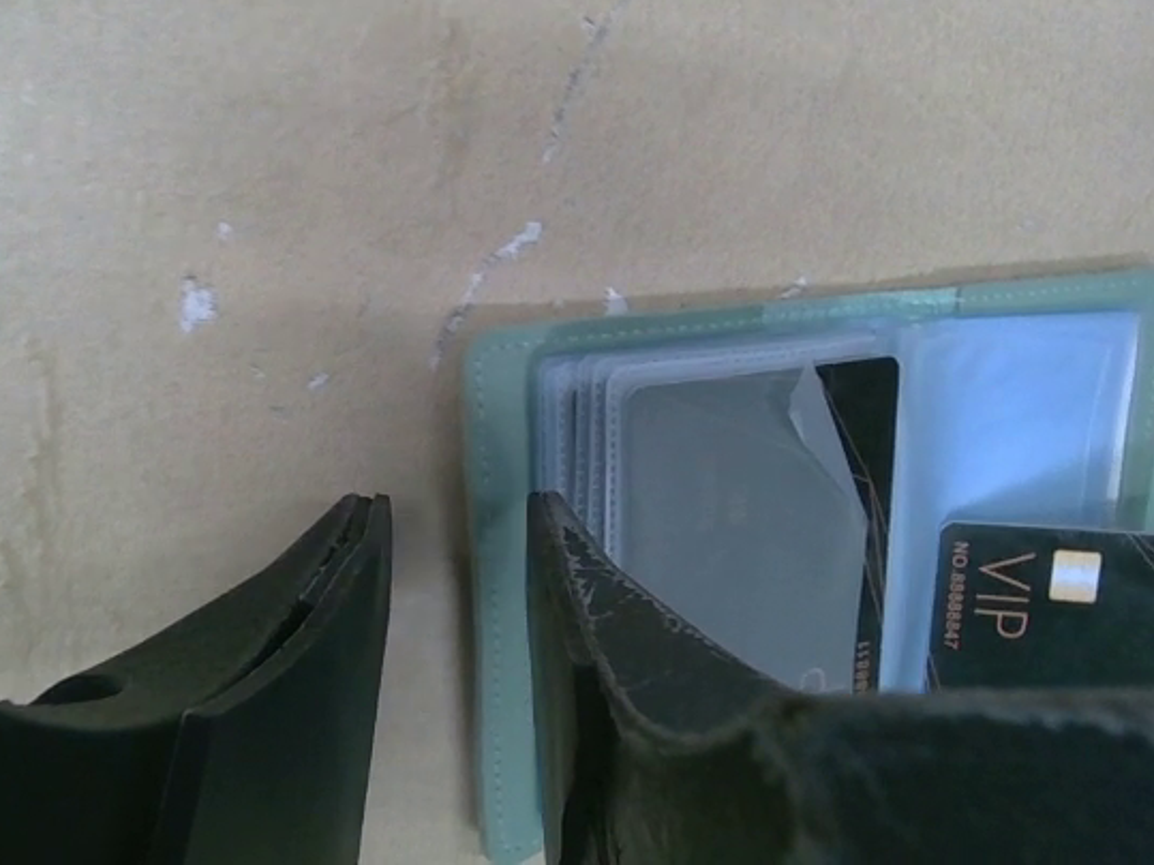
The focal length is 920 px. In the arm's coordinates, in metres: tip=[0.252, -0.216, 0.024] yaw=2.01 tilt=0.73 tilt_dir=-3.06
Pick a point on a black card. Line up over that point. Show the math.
Black card: pixel (1067, 606)
Going straight down, the gripper lands at: (435, 490)
Offset right in the picture ≈ 0.126 m
Offset up in the picture ≈ -0.030 m
Picture right, in the arm's axes = (cos(yaw), sin(yaw)) = (cos(2.01), sin(2.01)) = (-0.425, 0.905)
Picture up, in the arm's axes = (-sin(yaw), cos(yaw)) = (-0.905, -0.425)
Move = offset right × picture right + offset up × picture up = 0.126 × (-0.425, 0.905) + (-0.030) × (-0.905, -0.425) = (-0.026, 0.127) m
New position = tip + move = (0.252, -0.216) + (-0.026, 0.127) = (0.226, -0.089) m
Distance to move = √((-0.026)² + 0.127²) = 0.130 m
Lined up before the move (within 0.02 m)? 0.130 ≥ 0.02, so no
